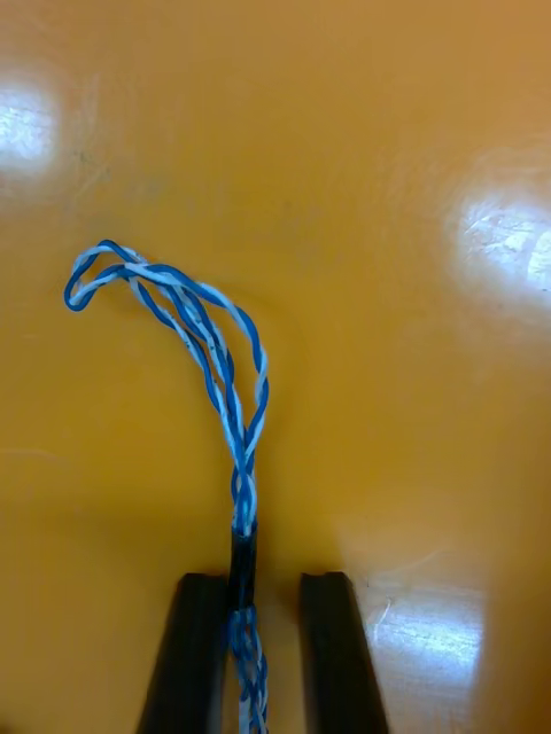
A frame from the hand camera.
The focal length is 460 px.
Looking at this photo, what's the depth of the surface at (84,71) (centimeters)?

7.6

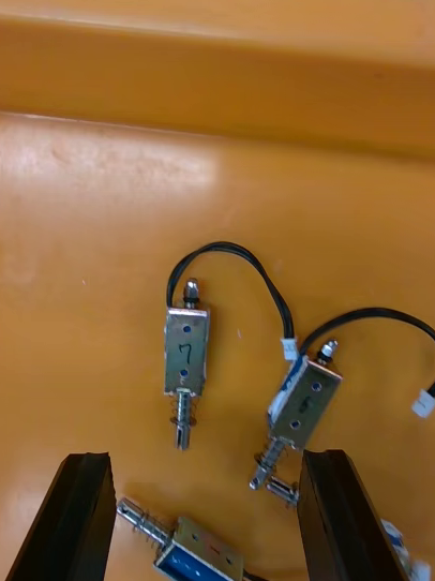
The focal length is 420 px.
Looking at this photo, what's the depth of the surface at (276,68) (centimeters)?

9.4

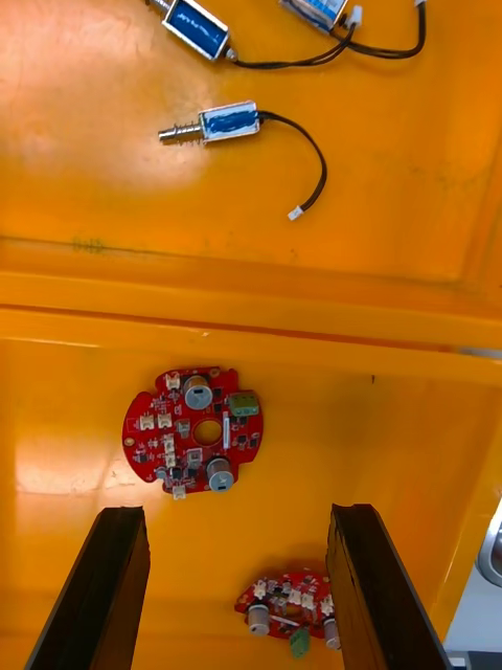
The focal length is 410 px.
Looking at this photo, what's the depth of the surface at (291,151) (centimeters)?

22.9

